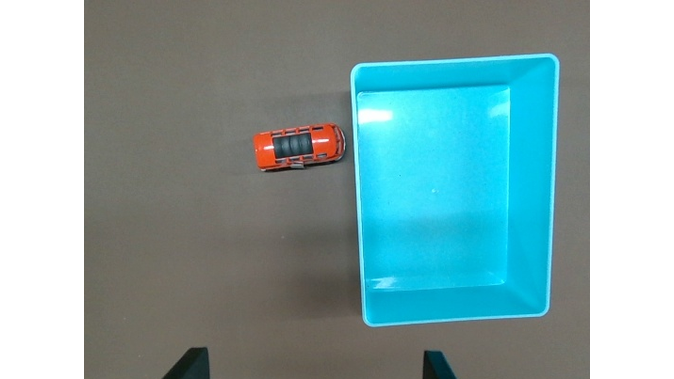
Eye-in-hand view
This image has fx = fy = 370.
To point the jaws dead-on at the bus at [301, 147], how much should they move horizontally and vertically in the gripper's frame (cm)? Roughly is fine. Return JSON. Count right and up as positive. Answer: {"right_cm": -4, "up_cm": 13}
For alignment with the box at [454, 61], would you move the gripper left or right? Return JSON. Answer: {"answer": "right"}
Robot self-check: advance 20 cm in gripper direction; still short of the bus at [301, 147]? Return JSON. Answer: {"answer": true}
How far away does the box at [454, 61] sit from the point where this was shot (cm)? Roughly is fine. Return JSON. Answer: {"answer_cm": 40}
